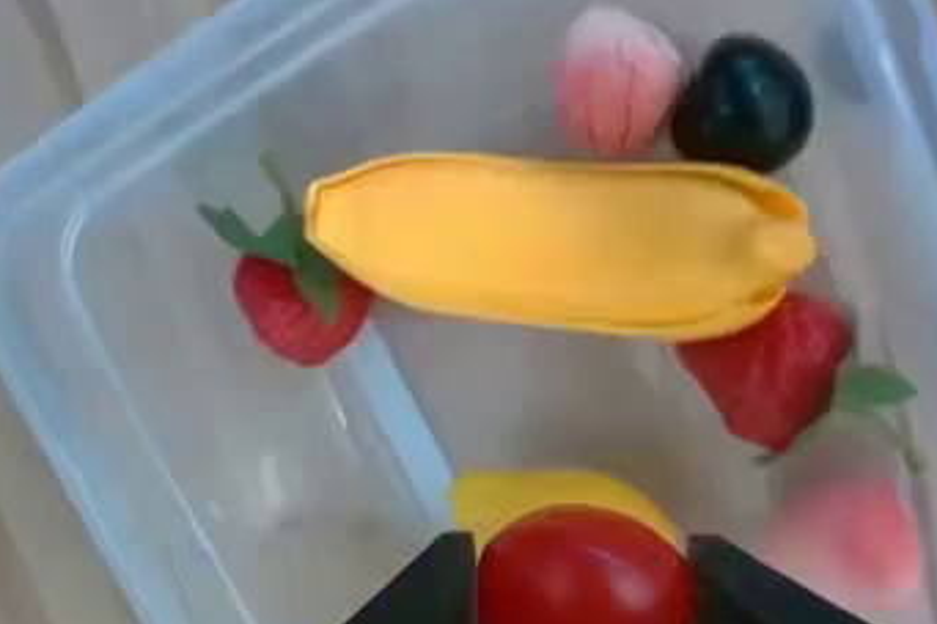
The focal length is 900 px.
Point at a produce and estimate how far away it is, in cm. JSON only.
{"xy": [647, 248], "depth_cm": 16.2}
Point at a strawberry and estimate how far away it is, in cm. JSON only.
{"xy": [306, 301], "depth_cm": 19.3}
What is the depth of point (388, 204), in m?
0.175
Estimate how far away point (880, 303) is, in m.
0.189
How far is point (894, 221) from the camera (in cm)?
18.3
